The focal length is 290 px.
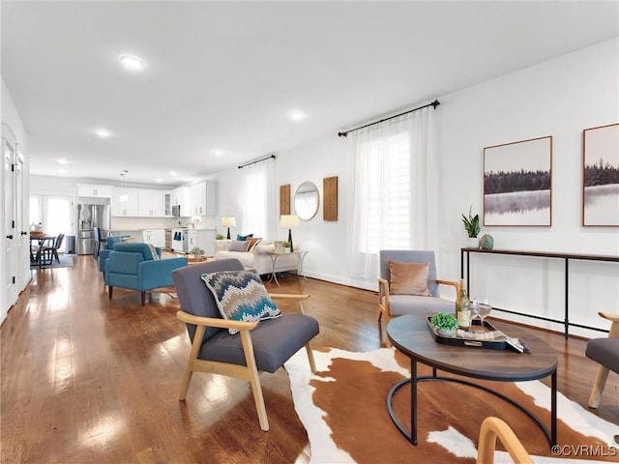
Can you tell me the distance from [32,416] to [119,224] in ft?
34.3

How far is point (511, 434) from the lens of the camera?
0.74 metres

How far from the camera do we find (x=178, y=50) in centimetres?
273

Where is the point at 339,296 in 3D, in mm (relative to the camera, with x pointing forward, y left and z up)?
(4492, -467, -986)

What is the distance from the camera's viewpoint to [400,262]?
10.5 ft

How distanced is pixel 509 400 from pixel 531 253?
1732mm

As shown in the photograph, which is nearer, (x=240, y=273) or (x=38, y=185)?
(x=240, y=273)

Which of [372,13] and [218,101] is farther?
[218,101]

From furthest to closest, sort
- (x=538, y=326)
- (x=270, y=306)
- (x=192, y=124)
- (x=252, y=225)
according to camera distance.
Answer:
(x=252, y=225) > (x=192, y=124) > (x=538, y=326) > (x=270, y=306)

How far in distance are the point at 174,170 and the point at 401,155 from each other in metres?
6.92

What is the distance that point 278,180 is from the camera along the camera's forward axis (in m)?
6.66

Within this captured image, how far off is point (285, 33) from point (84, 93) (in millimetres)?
2781

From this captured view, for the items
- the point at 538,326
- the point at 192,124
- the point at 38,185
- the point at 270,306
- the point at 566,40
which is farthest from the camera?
the point at 38,185

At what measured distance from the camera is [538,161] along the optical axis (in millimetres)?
3088

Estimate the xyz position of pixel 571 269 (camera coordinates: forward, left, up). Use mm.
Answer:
(2936, -2622, -373)

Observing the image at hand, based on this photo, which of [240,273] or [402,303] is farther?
[402,303]

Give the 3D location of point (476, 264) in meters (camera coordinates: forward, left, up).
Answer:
(3.58, -2.04, -0.40)

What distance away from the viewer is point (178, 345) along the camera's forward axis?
272 cm

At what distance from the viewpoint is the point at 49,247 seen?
23.7 ft

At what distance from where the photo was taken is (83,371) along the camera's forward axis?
2232mm

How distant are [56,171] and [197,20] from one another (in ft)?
30.4

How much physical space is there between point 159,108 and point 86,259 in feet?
22.3

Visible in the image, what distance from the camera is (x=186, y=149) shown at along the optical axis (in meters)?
6.32
